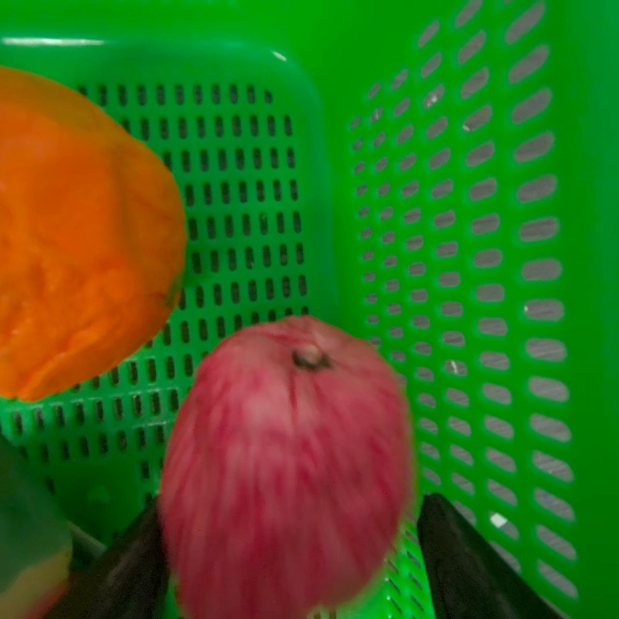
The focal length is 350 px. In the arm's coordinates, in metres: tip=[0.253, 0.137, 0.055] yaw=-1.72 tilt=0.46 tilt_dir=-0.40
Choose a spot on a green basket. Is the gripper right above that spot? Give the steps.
Green basket: pixel (455, 175)
Going straight down, the gripper lands at: (296, 440)
Error right in the image ≈ 0.035 m
Error up in the image ≈ 0.083 m
Image right, in the arm's axes = (cos(yaw), sin(yaw)) = (cos(-1.72), sin(-1.72)) = (-0.149, -0.989)
Image up, in the arm's axes = (-sin(yaw), cos(yaw)) = (0.989, -0.149)
Move = error right × image right + error up × image up = 0.035 × (-0.149, -0.989) + 0.083 × (0.989, -0.149) = (0.077, -0.047) m
New position = tip + move = (0.253, 0.137) + (0.077, -0.047) = (0.330, 0.090) m
Length of the move = √(0.077² + (-0.047)²) = 0.090 m
Lined up (within 0.02 m)? 0.090 ≥ 0.02, so no
